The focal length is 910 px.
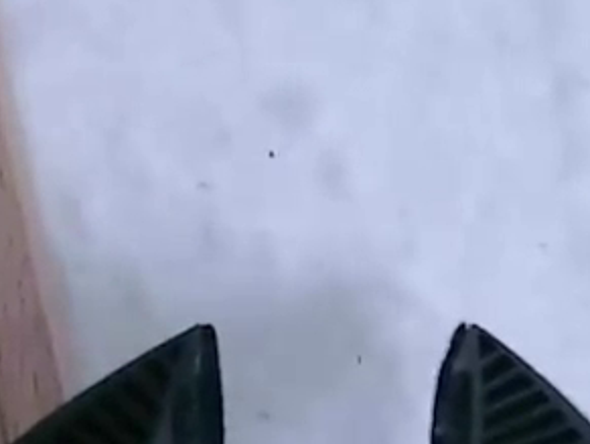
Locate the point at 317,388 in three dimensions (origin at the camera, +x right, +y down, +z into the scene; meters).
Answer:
(0.004, 0.027, 0.146)

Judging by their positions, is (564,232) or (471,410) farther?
(564,232)

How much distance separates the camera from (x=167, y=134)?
0.496 ft

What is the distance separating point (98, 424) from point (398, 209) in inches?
2.42

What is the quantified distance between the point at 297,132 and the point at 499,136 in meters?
0.032

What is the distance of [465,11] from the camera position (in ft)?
0.480

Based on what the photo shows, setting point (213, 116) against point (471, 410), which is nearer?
point (471, 410)

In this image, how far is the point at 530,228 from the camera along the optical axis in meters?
0.144

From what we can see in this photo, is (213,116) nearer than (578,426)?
No

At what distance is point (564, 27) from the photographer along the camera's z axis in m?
0.144

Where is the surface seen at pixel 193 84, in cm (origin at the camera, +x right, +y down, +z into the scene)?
(-1.7, -2.3, 15.1)

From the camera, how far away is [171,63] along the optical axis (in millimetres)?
152

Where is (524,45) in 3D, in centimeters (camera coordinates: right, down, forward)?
(3.6, -2.8, 14.5)

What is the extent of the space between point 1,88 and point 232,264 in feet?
0.160

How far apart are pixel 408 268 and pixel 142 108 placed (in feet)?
0.168

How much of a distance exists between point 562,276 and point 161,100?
7.1cm

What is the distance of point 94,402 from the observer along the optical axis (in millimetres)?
110

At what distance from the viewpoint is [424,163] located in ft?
0.479

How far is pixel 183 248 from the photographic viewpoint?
15.0cm

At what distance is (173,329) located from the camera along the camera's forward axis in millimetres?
150

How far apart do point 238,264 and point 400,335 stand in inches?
1.12
